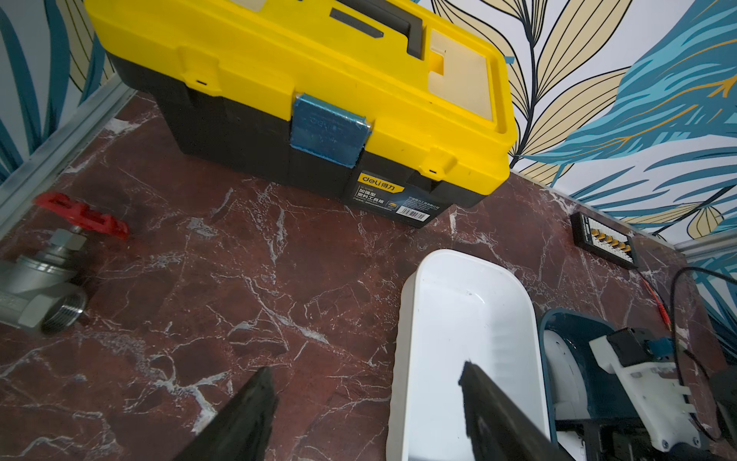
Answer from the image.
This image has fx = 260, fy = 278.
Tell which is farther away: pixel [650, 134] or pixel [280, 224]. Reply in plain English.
When pixel [650, 134] and pixel [280, 224] are compared by camera distance, the farther is pixel [650, 134].
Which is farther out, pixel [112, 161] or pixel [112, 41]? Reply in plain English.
Ranking pixel [112, 161] and pixel [112, 41] by depth, the farther comes out as pixel [112, 161].
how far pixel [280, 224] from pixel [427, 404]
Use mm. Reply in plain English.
Straight-line distance, pixel [280, 224] to pixel [427, 404]: 264 mm.
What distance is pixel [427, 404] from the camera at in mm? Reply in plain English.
The picture puts pixel [427, 404] at a depth of 298 mm.
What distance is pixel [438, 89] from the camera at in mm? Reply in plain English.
Pixel [438, 89] is at a depth of 229 mm.
